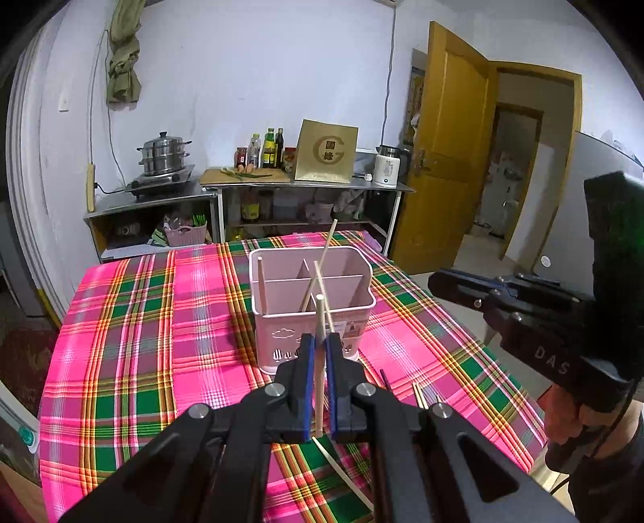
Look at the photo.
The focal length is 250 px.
Depth reading at point [265, 82]? Report lengths in feet. Just the number.
3.7
the depth at point [480, 208]? Report lengths in feet. Just the number.
9.7
Can you tell me whether point [428, 423] or point [294, 202] is closer to the camera?
point [428, 423]
Depth reading at point [426, 193]? Report lengths in feet. Just the number.
4.9
Depth of point [478, 236] minus depth of point [167, 420]? Report lengths in feet. Just the number.
9.2
